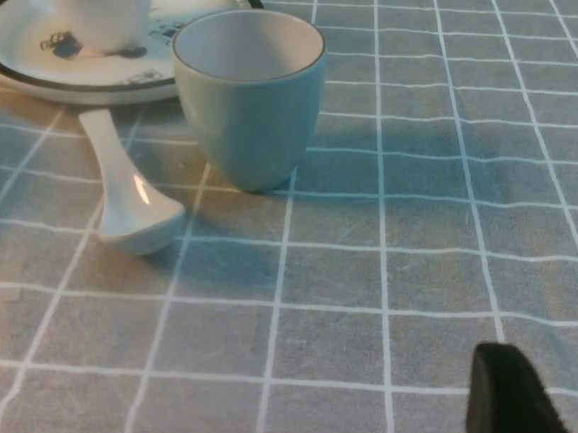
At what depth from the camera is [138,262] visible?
1.014 ft

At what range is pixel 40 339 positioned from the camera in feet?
0.906

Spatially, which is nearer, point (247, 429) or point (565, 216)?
point (247, 429)

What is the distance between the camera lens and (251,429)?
24.4 centimetres

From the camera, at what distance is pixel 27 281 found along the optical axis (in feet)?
0.981

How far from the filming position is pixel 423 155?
373mm

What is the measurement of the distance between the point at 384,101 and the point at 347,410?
0.227 meters

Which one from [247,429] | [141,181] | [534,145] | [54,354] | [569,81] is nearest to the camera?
[247,429]

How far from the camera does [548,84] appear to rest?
0.433 metres

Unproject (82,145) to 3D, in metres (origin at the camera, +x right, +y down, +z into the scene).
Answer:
(-0.117, -0.040, 0.379)

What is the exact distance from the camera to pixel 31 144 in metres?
0.376

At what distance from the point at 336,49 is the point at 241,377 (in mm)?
281

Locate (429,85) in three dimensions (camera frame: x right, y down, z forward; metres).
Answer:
(0.094, -0.088, 0.429)

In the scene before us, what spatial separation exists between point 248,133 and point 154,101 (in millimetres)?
128

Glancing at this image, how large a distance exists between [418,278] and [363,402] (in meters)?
0.073

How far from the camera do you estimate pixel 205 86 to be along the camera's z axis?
29.3cm

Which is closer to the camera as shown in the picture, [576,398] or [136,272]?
[576,398]

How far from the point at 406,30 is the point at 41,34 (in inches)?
10.26

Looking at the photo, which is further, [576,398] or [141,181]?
[141,181]

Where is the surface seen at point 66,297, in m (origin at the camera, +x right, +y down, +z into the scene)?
(-0.098, 0.036, 0.293)

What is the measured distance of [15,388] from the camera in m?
0.260

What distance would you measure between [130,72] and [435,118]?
0.199m

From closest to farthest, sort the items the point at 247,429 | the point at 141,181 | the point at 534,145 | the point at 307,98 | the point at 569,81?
the point at 247,429 < the point at 307,98 < the point at 141,181 < the point at 534,145 < the point at 569,81
